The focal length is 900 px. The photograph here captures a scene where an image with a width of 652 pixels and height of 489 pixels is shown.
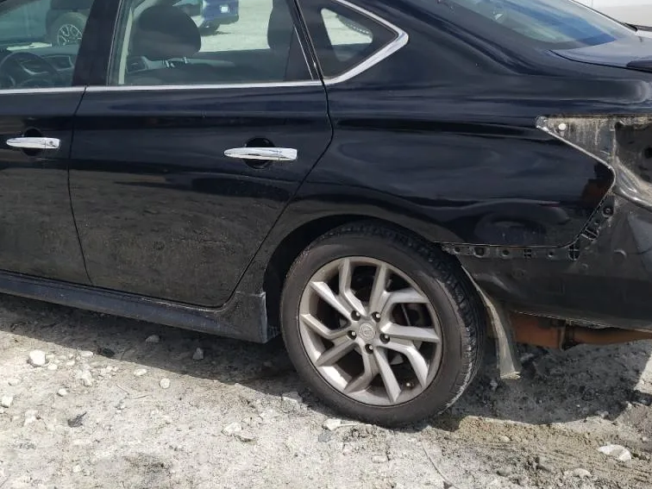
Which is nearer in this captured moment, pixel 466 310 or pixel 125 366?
pixel 466 310

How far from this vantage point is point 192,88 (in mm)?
3440

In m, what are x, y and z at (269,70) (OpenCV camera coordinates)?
(-0.21, -0.65, 3.33)

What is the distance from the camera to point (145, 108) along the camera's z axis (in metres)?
3.49

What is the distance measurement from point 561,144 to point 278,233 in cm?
105

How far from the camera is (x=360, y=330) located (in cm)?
329

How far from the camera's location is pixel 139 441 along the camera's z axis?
10.9 feet

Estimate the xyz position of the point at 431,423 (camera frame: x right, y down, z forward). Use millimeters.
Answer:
(393, 667, 3462)

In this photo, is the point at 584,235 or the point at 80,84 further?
the point at 80,84

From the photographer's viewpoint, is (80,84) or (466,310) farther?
(80,84)

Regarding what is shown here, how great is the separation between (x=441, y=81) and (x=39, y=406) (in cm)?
203

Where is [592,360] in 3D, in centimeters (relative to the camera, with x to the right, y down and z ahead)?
(112, 49, 395)

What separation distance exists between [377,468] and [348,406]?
31 centimetres

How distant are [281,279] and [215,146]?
0.58 metres

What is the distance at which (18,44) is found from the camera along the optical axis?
13.2ft

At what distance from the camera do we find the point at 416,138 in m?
3.02

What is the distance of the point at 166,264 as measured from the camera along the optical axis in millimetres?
3609

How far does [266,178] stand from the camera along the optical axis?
3.25m

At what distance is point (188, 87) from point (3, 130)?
95 centimetres

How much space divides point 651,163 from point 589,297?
46cm

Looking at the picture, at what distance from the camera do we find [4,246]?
397cm
